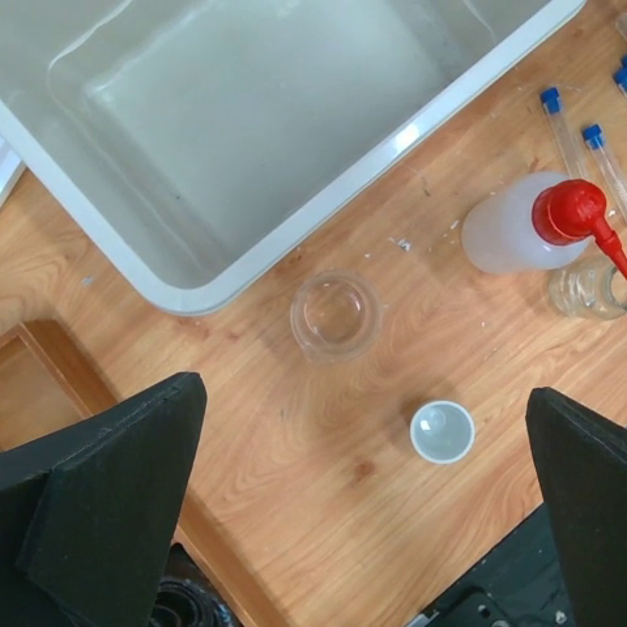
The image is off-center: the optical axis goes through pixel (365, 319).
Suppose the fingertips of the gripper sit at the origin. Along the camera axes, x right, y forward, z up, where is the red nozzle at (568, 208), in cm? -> (10.4, 13.7, 7.5)
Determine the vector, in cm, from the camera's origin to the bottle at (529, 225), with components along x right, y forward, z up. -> (9.3, 31.8, 5.3)
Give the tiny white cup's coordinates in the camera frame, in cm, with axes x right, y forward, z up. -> (5.5, 40.7, -7.6)
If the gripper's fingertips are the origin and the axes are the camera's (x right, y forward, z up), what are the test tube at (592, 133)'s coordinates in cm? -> (17.3, 27.6, 15.9)
